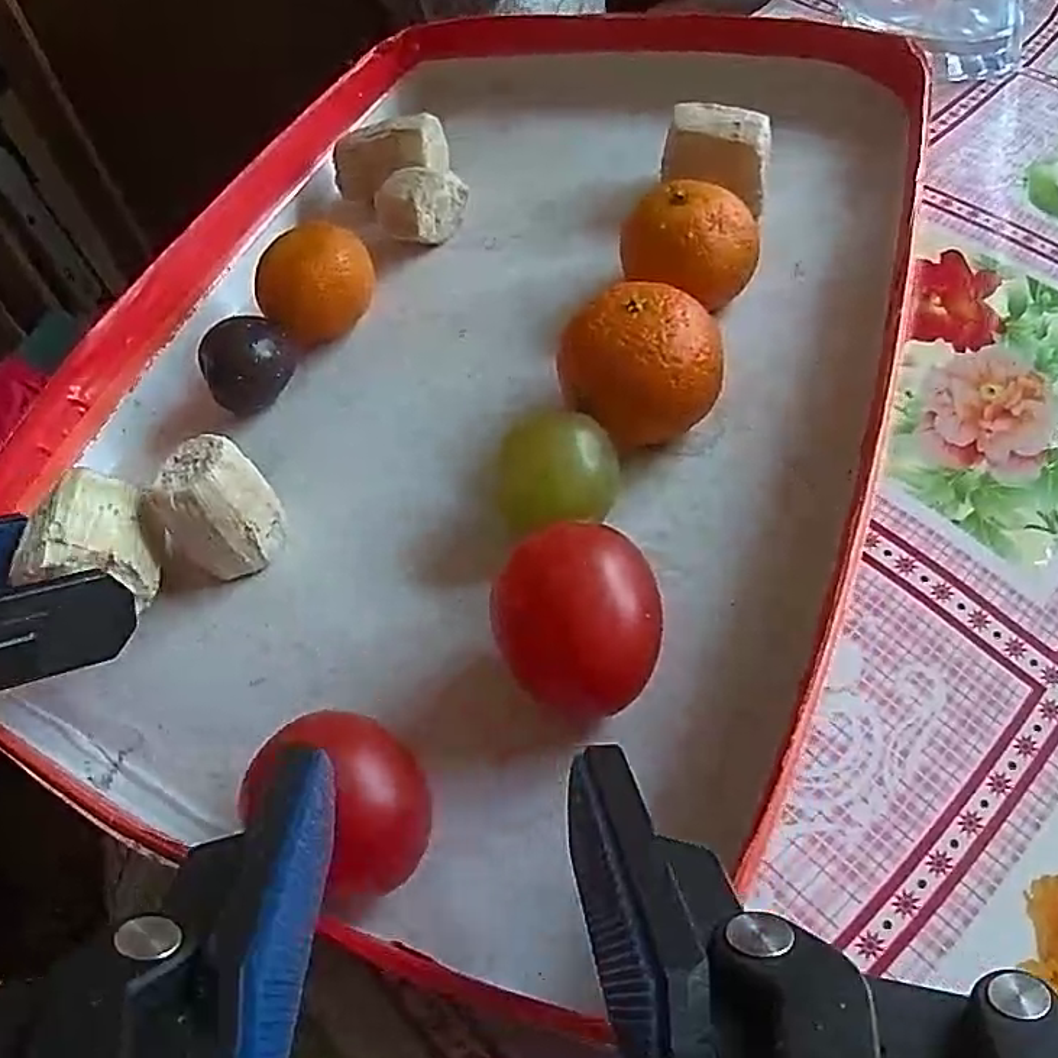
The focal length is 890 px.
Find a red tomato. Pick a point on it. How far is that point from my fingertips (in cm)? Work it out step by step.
Where the fingertips would meet: at (450, 784), depth ≈ 12.9 cm
Red tomato: at (576, 597), depth ≈ 14.3 cm
Forward = object depth - fingertip depth = 14.3 - 12.9 = 1.4 cm
Right of the fingertips ≈ 2.1 cm
Down from the fingertips ≈ -2.7 cm
Distance = sqrt(forward^2 + right^2 + down^2) = sqrt(1.4^2 + 2.1^2 + (-2.7)^2) = 3.7 cm
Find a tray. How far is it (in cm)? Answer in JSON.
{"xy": [375, 453], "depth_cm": 21.6}
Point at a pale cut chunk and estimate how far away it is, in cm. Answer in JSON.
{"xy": [721, 146], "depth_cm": 22.1}
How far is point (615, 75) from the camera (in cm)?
28.9
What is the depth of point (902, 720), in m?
0.144
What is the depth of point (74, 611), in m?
0.166
